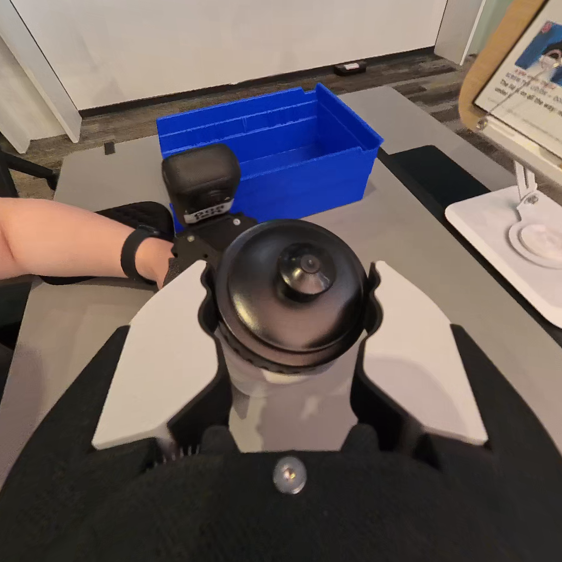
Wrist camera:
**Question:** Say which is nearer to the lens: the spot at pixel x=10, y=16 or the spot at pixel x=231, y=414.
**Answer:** The spot at pixel x=231, y=414.

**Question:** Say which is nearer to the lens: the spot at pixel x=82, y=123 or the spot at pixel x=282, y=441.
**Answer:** The spot at pixel x=282, y=441.

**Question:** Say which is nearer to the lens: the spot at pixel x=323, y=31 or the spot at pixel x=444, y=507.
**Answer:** The spot at pixel x=444, y=507.

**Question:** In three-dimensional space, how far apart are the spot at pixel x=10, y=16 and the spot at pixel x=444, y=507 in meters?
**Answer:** 2.916 meters.

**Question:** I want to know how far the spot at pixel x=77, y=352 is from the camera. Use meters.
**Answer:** 0.341 meters.

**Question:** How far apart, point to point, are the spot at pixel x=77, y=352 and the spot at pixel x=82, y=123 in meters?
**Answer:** 2.740 meters.

